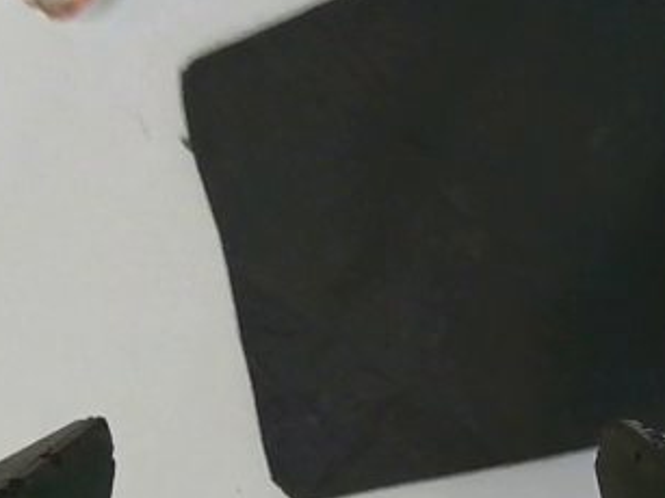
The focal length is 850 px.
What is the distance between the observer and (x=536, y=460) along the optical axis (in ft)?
1.03

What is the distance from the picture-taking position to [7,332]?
1.417 ft

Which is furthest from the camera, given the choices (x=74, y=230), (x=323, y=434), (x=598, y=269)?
(x=74, y=230)

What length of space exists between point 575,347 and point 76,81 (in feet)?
0.86

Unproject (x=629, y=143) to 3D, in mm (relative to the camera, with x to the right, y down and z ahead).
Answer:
(106, -37, 303)

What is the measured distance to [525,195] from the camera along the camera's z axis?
319 millimetres

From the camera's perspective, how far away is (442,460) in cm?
33.1

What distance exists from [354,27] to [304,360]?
0.14 metres

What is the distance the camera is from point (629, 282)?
302 millimetres

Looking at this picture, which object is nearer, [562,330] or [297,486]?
[562,330]

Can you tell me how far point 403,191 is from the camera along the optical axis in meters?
0.34

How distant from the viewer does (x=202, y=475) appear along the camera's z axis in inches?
15.02

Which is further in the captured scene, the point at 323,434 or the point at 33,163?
the point at 33,163

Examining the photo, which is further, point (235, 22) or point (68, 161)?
point (68, 161)

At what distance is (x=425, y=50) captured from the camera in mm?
337

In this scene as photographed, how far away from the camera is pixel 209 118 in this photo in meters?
0.38

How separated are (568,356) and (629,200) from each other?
6.1 centimetres

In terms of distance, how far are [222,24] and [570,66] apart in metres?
0.15

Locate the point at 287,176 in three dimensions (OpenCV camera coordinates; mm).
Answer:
(-19, -30, 362)

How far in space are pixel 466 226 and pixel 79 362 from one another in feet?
0.67

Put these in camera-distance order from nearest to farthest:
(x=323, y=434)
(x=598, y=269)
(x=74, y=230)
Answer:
(x=598, y=269), (x=323, y=434), (x=74, y=230)

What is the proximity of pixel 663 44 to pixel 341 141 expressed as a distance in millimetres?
127

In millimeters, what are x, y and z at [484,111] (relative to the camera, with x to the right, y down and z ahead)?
(58, -52, 326)
